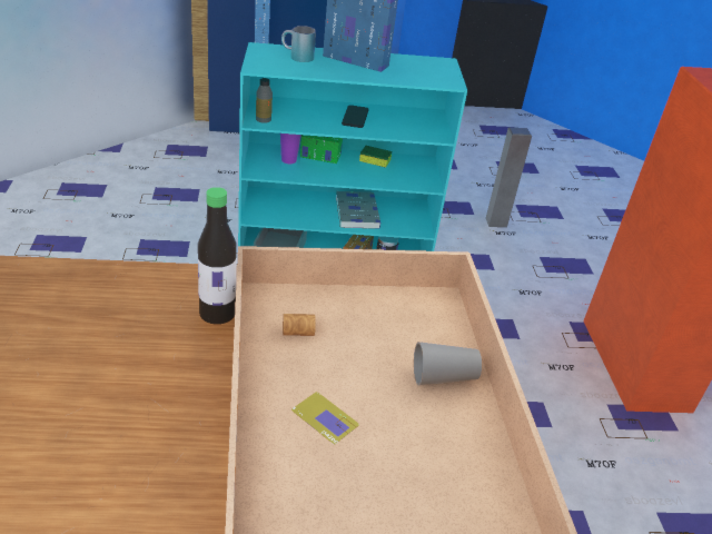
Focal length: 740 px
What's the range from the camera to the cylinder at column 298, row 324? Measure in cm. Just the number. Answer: 116.5
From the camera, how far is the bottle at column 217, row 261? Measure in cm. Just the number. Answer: 111.7
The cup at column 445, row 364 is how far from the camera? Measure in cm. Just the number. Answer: 109.5
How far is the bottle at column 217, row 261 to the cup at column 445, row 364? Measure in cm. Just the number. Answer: 37.4
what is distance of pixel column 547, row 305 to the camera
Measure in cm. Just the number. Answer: 280.0
